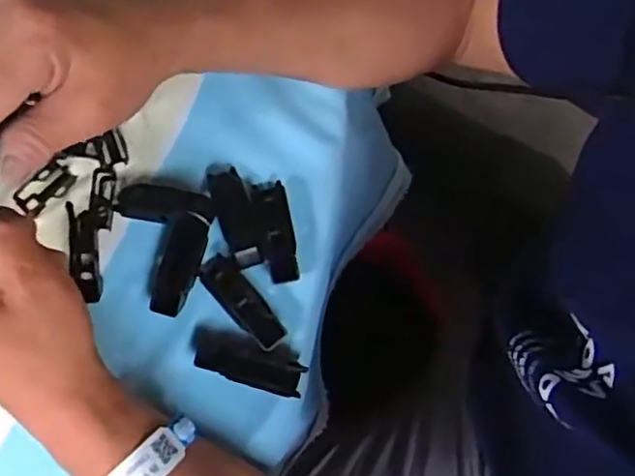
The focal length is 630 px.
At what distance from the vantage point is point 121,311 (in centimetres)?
39.7

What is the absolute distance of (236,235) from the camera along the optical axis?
1.335 ft

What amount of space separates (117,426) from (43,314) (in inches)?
2.73

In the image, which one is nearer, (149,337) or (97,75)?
(97,75)

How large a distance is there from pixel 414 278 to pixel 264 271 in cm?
37.8

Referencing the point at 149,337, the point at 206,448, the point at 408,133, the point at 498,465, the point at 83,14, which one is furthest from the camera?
the point at 408,133

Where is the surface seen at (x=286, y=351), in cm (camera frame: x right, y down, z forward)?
(-2.0, 7.1, 39.7)

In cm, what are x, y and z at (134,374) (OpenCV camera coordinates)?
(-11.2, 8.4, 38.9)

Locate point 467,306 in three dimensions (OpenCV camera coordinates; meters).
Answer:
(0.179, 0.082, 0.758)

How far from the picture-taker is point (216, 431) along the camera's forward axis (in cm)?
39.0

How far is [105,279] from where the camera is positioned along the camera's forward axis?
0.400 meters

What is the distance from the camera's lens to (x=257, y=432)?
15.73 inches

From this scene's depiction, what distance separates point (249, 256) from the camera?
405 millimetres

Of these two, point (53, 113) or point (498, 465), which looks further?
point (498, 465)

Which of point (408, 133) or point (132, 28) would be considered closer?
point (132, 28)

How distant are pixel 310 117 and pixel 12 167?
19.3 centimetres

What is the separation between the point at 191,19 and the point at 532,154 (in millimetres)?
467

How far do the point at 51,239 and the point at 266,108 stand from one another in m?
0.165

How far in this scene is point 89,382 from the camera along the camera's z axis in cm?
32.9

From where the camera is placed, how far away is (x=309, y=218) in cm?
41.9

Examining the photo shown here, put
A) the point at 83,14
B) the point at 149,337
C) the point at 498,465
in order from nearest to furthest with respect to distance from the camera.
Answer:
the point at 83,14 → the point at 149,337 → the point at 498,465

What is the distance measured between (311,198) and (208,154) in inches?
2.97

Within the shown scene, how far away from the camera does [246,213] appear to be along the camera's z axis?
1.349 feet
